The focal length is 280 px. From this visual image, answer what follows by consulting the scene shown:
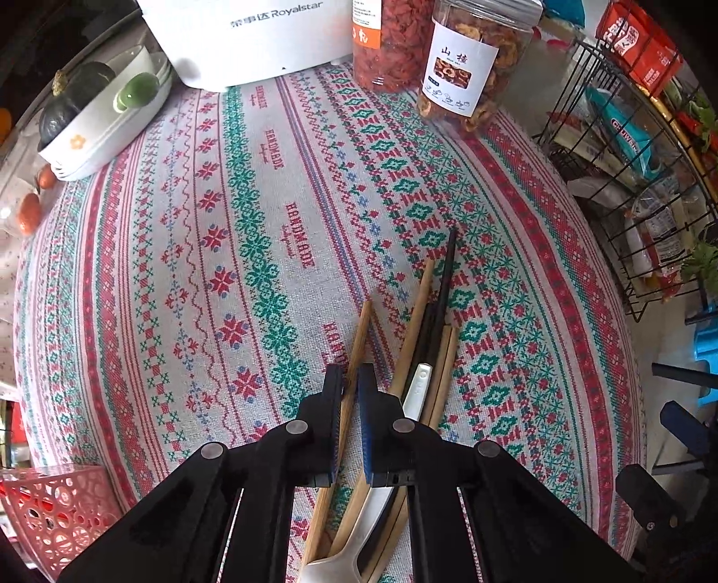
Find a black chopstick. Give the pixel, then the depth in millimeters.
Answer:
(442,287), 136 millimeters

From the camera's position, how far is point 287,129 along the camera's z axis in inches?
6.52

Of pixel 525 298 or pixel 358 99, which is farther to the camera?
pixel 358 99

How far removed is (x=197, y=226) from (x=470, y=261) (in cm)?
16.4

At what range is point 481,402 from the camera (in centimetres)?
12.3

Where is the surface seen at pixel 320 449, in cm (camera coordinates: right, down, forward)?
(-0.9, 4.3, 7.1)

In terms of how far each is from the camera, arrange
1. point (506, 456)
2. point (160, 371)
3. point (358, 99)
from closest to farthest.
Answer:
point (506, 456), point (160, 371), point (358, 99)

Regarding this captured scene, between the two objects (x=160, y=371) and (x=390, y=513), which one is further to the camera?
(x=160, y=371)

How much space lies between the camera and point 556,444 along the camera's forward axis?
0.366 ft

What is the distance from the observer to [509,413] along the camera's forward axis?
120mm

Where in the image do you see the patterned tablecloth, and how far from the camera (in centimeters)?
(251, 215), 15.0 centimeters

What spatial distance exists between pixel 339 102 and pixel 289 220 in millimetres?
115

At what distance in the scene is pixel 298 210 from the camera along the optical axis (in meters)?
0.15

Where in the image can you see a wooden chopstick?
[359,332]

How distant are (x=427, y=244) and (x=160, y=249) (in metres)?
0.17

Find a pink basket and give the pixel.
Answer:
[50,502]

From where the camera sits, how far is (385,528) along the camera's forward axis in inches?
4.14

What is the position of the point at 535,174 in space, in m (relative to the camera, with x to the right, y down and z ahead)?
(0.138, -0.095, 0.155)

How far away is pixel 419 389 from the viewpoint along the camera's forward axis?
0.12 m

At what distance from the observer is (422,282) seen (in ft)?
0.45

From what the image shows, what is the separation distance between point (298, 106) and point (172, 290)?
0.532 feet

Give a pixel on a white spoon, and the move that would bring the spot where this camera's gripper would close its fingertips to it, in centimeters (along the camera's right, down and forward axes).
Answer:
(415,395), offset (2.9, 0.7, -1.4)
